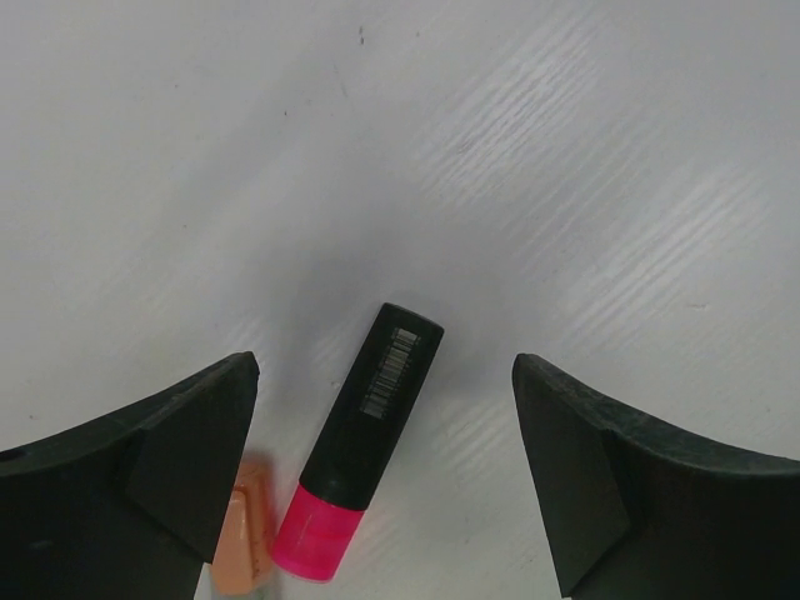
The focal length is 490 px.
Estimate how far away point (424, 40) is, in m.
0.161
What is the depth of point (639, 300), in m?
0.178
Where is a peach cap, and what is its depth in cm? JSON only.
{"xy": [240, 550], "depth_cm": 17.3}
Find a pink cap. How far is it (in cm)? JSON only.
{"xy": [318, 539], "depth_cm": 17.3}
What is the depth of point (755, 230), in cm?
17.5
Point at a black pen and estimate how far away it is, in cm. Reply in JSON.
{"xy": [381, 386], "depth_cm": 16.7}
